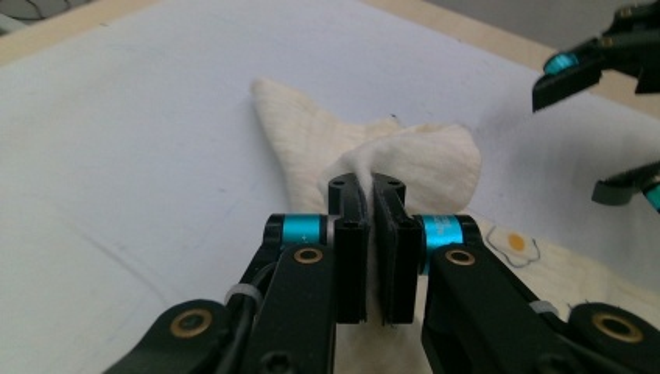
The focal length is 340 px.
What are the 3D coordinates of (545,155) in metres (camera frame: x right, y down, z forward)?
(0.156, -0.023, 0.244)

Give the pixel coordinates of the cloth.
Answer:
[405,156]

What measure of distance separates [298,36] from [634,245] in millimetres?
289

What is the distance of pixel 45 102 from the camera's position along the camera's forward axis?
21.9 cm

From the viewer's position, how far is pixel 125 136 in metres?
0.210

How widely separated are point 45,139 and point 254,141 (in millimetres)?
123

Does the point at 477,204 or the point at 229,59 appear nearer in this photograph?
the point at 477,204

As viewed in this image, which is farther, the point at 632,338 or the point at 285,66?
the point at 285,66

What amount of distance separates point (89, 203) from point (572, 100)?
364mm

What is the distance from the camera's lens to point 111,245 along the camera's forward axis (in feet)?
0.548

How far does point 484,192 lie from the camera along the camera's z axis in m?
0.216

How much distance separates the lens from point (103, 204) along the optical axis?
7.08 inches

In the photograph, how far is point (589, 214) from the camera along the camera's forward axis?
0.215m

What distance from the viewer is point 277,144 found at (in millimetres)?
200

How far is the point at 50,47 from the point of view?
25.3cm

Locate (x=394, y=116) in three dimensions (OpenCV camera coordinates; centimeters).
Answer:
(4.7, -5.2, 24.9)

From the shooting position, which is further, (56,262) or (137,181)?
(137,181)

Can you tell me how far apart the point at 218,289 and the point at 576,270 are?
0.637ft
